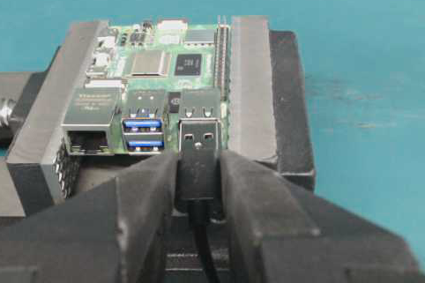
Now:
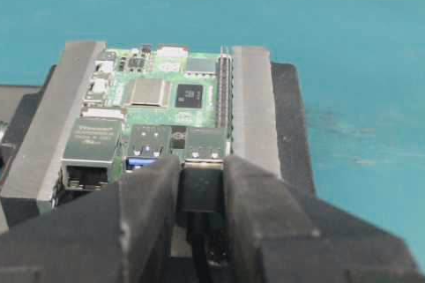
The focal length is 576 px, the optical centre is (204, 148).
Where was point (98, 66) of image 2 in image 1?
moved
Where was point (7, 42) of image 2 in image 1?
out of view
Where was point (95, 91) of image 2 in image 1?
moved
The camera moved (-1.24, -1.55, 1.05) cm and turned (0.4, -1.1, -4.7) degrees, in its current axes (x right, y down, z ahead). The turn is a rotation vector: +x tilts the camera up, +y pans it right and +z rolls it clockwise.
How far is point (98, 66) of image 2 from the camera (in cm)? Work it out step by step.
In image 1: it moved, so can't triangulate
Depth: about 19.5 cm
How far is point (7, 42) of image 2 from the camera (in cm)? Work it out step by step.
In image 1: out of view, so can't triangulate
Depth: about 35.0 cm
